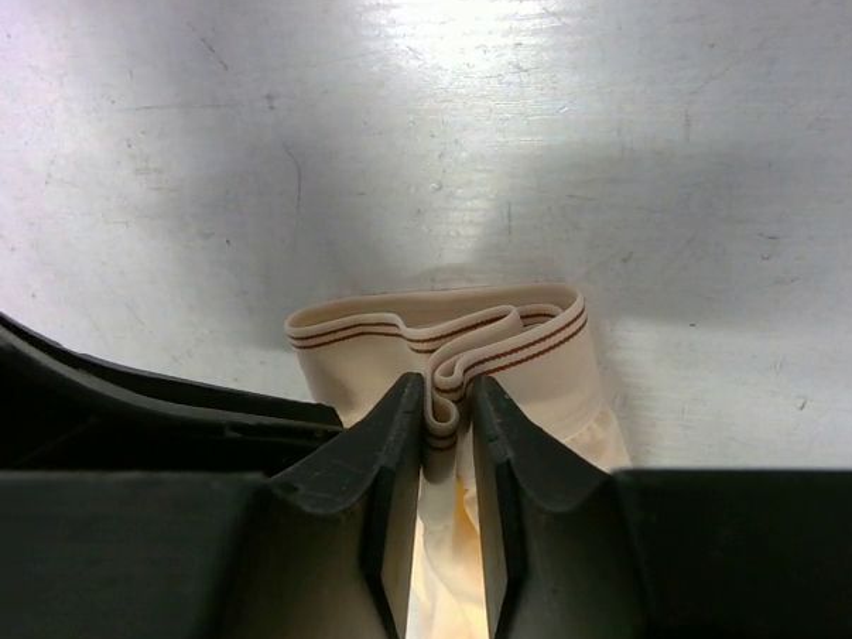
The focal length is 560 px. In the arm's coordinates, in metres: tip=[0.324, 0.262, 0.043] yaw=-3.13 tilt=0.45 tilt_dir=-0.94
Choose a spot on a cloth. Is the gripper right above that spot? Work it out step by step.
Cloth: pixel (523, 335)
Going straight down, the gripper lands at: (438, 376)
Offset right in the image: about 0.021 m
Offset up in the image: about 0.011 m
Image right, in the arm's axes = (cos(yaw), sin(yaw)) = (cos(-3.13), sin(-3.13)) = (-1.000, -0.012)
Image up, in the arm's axes = (-sin(yaw), cos(yaw)) = (0.012, -1.000)
Move = offset right * image right + offset up * image up = 0.021 * (-1.000, -0.012) + 0.011 * (0.012, -1.000) = (-0.021, -0.011) m
New position = tip + move = (0.324, 0.262) + (-0.021, -0.011) = (0.303, 0.251) m
Length of the move = sqrt((-0.021)^2 + (-0.011)^2) = 0.024 m
Lined up (within 0.02 m)? 0.024 >= 0.02, so no
